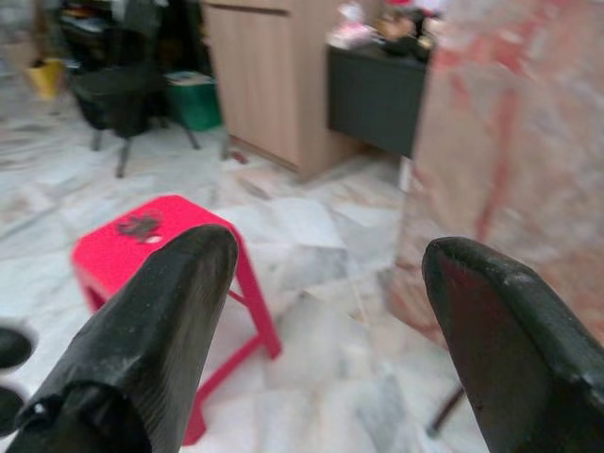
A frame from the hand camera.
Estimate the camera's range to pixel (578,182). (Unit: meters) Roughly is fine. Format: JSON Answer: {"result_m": 0.48}
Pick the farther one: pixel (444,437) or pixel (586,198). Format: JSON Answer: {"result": "pixel (444,437)"}
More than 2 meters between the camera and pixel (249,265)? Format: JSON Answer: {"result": false}
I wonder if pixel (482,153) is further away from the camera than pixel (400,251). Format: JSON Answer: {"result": false}
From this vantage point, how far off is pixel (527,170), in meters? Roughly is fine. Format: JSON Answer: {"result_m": 0.51}
